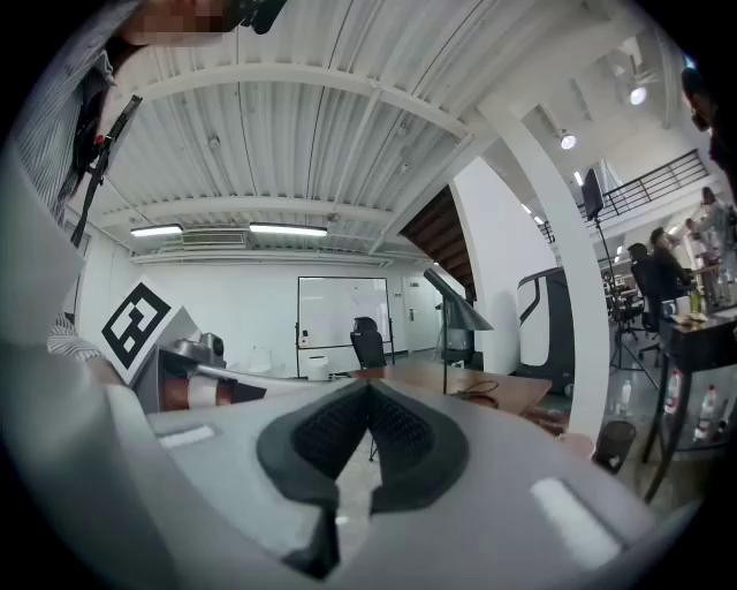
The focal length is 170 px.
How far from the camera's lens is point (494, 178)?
230.7 centimetres

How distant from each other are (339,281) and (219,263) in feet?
9.796

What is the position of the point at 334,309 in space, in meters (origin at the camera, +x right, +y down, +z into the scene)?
(-0.456, 0.185, 2.153)

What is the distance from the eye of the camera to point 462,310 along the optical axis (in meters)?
0.556

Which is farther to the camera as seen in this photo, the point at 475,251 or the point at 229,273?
the point at 229,273

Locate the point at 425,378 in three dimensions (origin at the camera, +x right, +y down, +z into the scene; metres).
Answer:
(0.314, 0.481, 0.917)

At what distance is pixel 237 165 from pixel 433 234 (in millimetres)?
3056

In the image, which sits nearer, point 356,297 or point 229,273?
point 356,297

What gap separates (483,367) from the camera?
6.751 feet

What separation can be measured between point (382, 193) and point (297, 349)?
2.398 metres

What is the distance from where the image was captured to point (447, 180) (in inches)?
68.92

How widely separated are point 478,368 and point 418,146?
2928 mm

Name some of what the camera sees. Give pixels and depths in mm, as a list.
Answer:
- lamp [461, 312]: 557 mm

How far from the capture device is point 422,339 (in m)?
4.297

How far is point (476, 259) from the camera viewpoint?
154.4 cm

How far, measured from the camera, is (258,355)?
2822mm

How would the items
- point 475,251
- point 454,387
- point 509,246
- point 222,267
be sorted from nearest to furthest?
point 454,387
point 475,251
point 509,246
point 222,267

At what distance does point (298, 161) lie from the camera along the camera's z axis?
5.399 ft
